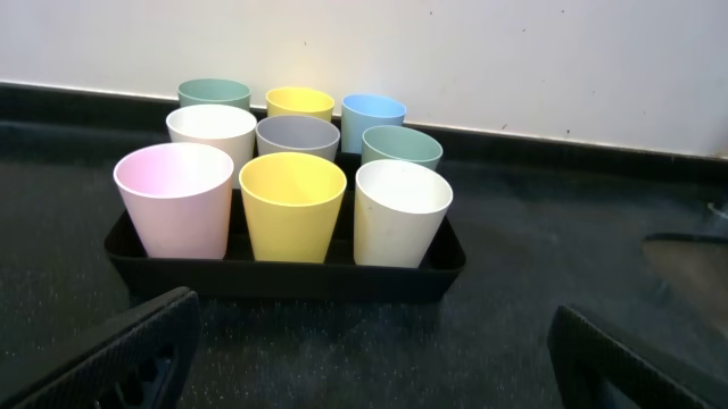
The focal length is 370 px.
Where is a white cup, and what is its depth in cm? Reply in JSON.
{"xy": [400, 214], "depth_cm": 26.0}
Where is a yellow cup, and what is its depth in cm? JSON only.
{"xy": [292, 207], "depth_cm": 24.1}
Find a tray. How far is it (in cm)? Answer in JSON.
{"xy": [286, 280], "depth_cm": 27.4}
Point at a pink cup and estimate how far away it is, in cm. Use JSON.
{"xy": [174, 202], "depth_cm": 23.2}
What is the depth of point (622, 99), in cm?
55.2
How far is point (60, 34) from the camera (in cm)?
44.4
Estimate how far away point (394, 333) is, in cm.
28.1
